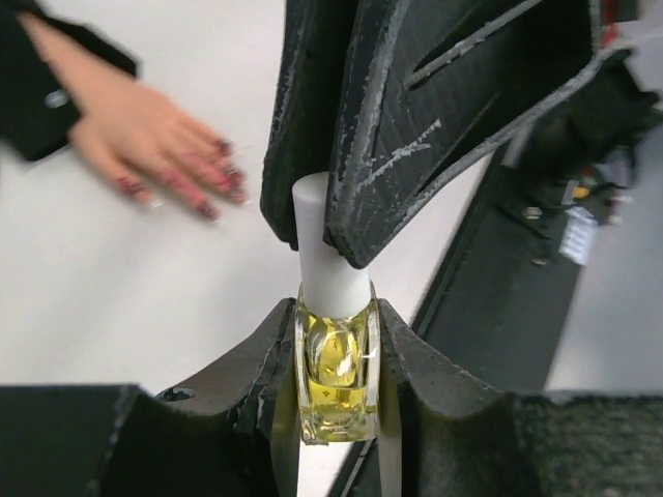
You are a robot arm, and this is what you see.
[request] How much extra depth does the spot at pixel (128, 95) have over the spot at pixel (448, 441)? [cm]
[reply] Approximately 32.9 cm.
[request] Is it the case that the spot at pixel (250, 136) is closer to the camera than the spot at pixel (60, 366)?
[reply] No
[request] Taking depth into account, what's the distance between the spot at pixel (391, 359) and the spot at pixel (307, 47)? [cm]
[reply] Approximately 6.7 cm.
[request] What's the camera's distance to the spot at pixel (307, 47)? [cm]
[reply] Roughly 9.3 cm.
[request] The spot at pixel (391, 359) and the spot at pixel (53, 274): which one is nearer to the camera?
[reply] The spot at pixel (391, 359) is closest.
